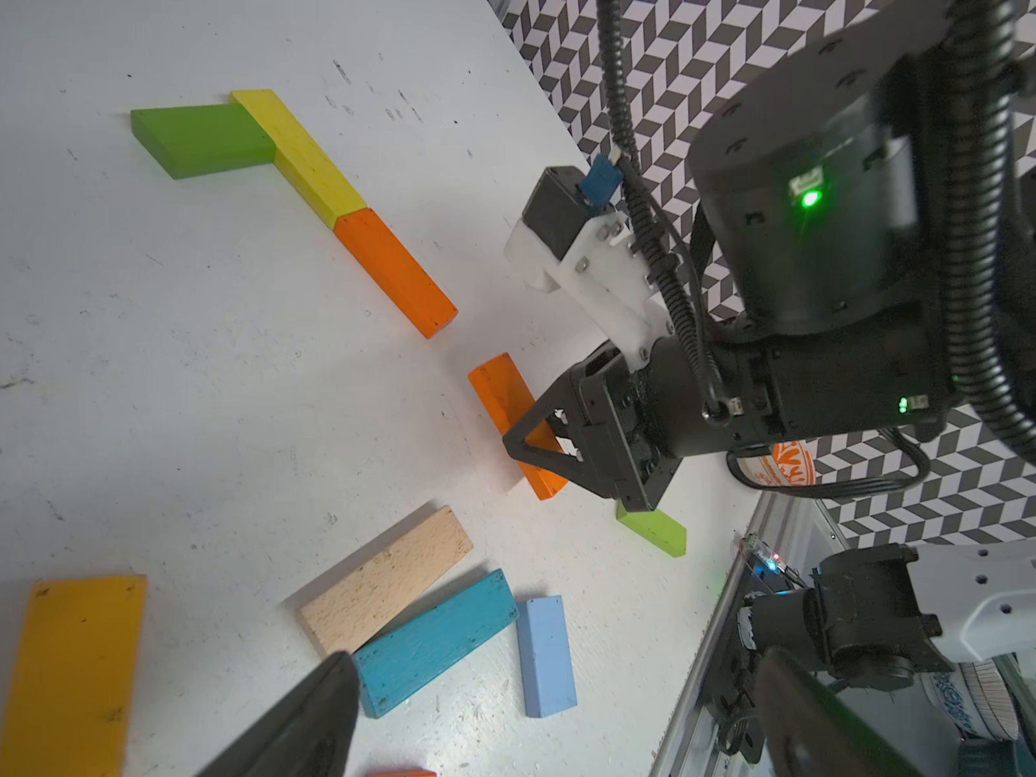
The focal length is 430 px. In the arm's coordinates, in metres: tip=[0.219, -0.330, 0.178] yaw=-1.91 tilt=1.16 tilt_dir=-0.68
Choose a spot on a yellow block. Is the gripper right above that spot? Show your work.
Yellow block: pixel (68, 710)
Going straight down, the gripper lands at: (330, 685)
Offset right in the image ≈ -0.086 m
Offset up in the image ≈ -0.008 m
Image right, in the arm's axes = (cos(yaw), sin(yaw)) = (cos(-1.91), sin(-1.91)) = (-0.333, -0.943)
Image up, in the arm's axes = (-sin(yaw), cos(yaw)) = (0.943, -0.333)
Move = offset right × image right + offset up × image up = -0.086 × (-0.333, -0.943) + (-0.008) × (0.943, -0.333) = (0.021, 0.084) m
New position = tip + move = (0.219, -0.330) + (0.021, 0.084) = (0.240, -0.246) m
Length of the move = √(0.021² + 0.084²) = 0.087 m
Lined up (within 0.02 m)? 0.087 ≥ 0.02, so no
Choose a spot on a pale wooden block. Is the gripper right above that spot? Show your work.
Pale wooden block: pixel (361, 603)
Going straight down, the gripper lands at: (330, 685)
Offset right in the image ≈ 0.004 m
Offset up in the image ≈ 0.032 m
Image right, in the arm's axes = (cos(yaw), sin(yaw)) = (cos(-1.91), sin(-1.91)) = (-0.333, -0.943)
Image up, in the arm's axes = (-sin(yaw), cos(yaw)) = (0.943, -0.333)
Move = offset right × image right + offset up × image up = 0.004 × (-0.333, -0.943) + 0.032 × (0.943, -0.333) = (0.029, -0.014) m
New position = tip + move = (0.219, -0.330) + (0.029, -0.014) = (0.248, -0.344) m
Length of the move = √(0.029² + (-0.014)²) = 0.032 m
Lined up (within 0.02 m)? 0.032 ≥ 0.02, so no
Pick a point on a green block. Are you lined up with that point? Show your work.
Green block: pixel (201, 138)
Going straight down, the gripper lands at: (330, 685)
Offset right in the image ≈ -0.137 m
Offset up in the image ≈ 0.245 m
Image right, in the arm's axes = (cos(yaw), sin(yaw)) = (cos(-1.91), sin(-1.91)) = (-0.333, -0.943)
Image up, in the arm's axes = (-sin(yaw), cos(yaw)) = (0.943, -0.333)
Move = offset right × image right + offset up × image up = -0.137 × (-0.333, -0.943) + 0.245 × (0.943, -0.333) = (0.277, 0.048) m
New position = tip + move = (0.219, -0.330) + (0.277, 0.048) = (0.496, -0.282) m
Length of the move = √(0.277² + 0.048²) = 0.281 m
Lined up (within 0.02 m)? 0.281 ≥ 0.02, so no
